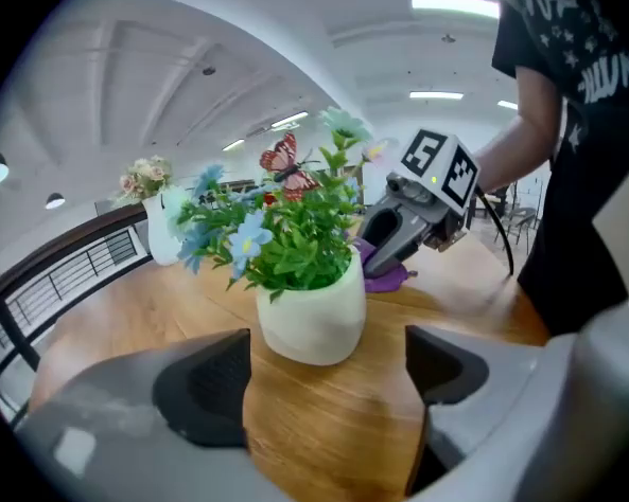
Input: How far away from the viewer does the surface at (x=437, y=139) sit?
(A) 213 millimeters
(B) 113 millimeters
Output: (B)
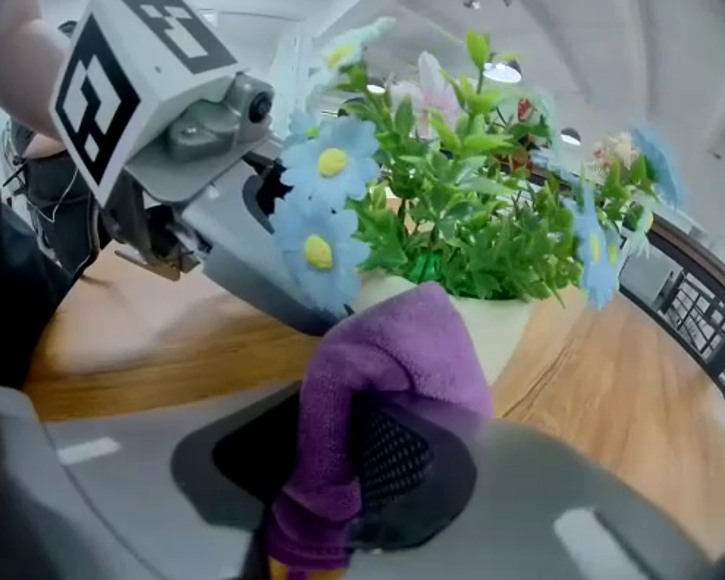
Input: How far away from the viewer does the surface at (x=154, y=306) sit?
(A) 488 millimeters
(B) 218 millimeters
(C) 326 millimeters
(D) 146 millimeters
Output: (D)
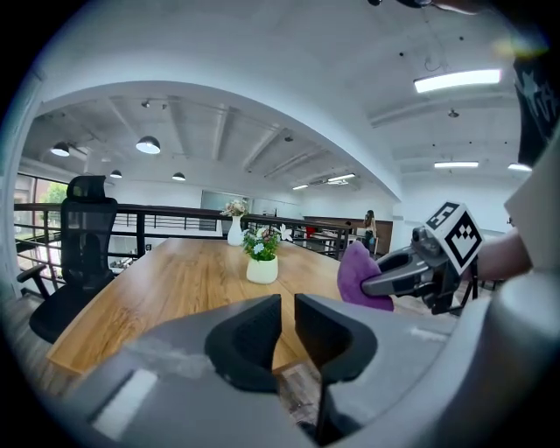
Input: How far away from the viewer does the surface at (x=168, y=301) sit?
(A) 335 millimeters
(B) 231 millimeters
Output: (B)
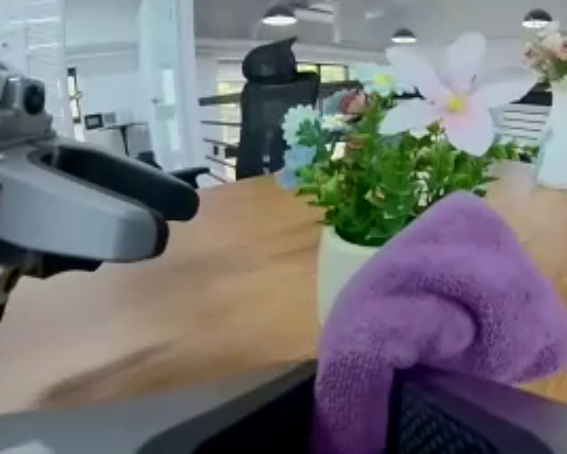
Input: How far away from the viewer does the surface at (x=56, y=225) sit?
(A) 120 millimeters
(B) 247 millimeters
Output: (A)
